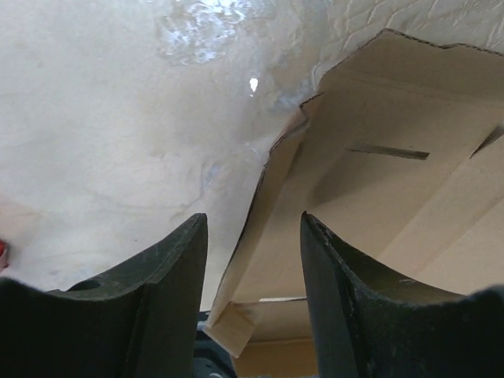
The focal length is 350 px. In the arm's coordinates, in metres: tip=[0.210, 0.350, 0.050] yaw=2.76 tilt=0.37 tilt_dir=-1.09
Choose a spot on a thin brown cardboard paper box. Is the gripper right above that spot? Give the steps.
Thin brown cardboard paper box: pixel (371, 157)
Where the gripper would land: (275, 169)
Offset right in the picture ≈ 0.044 m
Offset up in the picture ≈ 0.022 m
Picture right, in the arm's axes = (cos(yaw), sin(yaw)) = (cos(2.76), sin(2.76)) = (-0.928, 0.372)
Picture up, in the arm's axes = (-sin(yaw), cos(yaw)) = (-0.372, -0.928)
Move = offset right · picture right + offset up · picture up = 0.044 · (-0.928, 0.372) + 0.022 · (-0.372, -0.928) = (-0.049, -0.004) m
Goal = tip + move = (0.210, 0.350) + (-0.049, -0.004) = (0.161, 0.346) m
Length of the move = √((-0.049)² + (-0.004)²) = 0.049 m
Lined up (within 0.02 m)? 0.049 ≥ 0.02, so no
